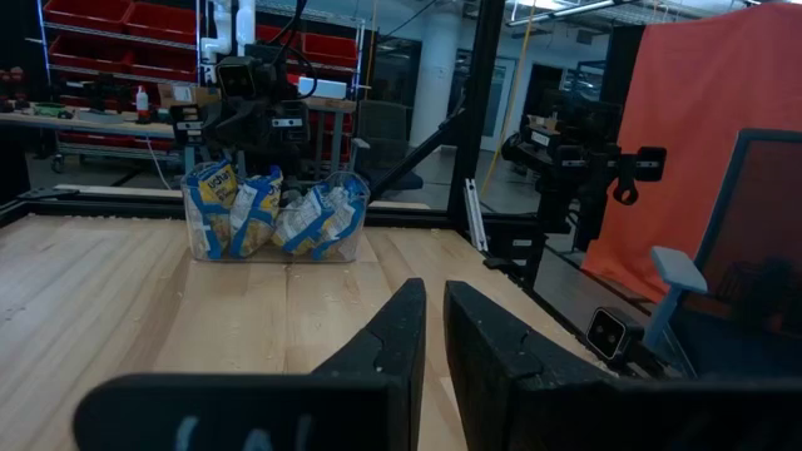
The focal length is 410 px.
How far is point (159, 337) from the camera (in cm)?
38.9
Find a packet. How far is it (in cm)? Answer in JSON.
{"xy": [255, 211], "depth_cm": 54.0}
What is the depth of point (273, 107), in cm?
54.4
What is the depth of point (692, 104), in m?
2.191
